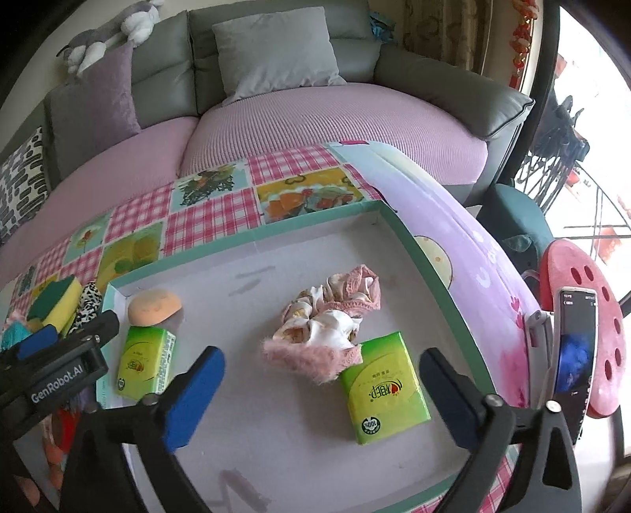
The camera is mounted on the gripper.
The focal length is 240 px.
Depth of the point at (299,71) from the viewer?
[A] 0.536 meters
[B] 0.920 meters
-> [A]
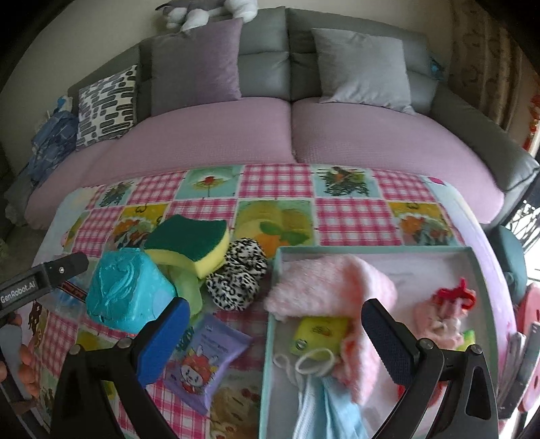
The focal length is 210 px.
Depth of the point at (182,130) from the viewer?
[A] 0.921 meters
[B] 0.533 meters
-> [B]
